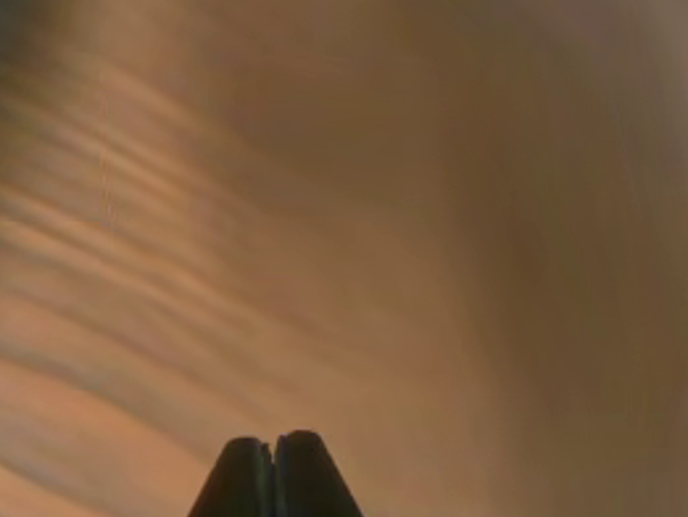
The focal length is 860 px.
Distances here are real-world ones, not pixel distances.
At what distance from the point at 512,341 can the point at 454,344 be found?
0.021 meters

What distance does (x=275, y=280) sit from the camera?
0.763 feet

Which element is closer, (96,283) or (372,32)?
(96,283)

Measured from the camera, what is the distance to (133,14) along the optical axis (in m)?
0.206

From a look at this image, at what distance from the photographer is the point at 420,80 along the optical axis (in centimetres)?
24.7

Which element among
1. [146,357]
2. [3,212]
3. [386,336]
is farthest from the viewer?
[386,336]

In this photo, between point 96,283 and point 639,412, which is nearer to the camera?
point 96,283

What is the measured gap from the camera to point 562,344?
282mm

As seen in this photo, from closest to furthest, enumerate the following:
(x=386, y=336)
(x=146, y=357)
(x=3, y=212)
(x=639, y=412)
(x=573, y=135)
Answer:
(x=3, y=212) → (x=146, y=357) → (x=386, y=336) → (x=573, y=135) → (x=639, y=412)

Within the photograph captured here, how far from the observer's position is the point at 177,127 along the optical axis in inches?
8.45

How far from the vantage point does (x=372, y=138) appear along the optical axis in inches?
9.52

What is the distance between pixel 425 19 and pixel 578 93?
0.198ft

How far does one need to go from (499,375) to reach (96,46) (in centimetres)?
15.5

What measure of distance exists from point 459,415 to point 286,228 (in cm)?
8.2

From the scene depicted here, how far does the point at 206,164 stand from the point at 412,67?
6.8 centimetres

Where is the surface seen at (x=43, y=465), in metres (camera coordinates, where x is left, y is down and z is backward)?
(0.074, 0.051, -0.209)

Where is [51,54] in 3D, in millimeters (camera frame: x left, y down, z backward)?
(71, -49, -198)

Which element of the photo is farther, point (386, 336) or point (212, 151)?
point (386, 336)

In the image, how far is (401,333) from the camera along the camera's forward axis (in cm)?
25.3

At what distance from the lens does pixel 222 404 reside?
0.230 meters

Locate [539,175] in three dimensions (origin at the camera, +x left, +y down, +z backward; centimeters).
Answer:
(-6.0, -2.6, -27.1)

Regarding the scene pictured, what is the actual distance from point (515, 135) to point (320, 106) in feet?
0.218

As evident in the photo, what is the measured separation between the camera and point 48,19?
196 millimetres
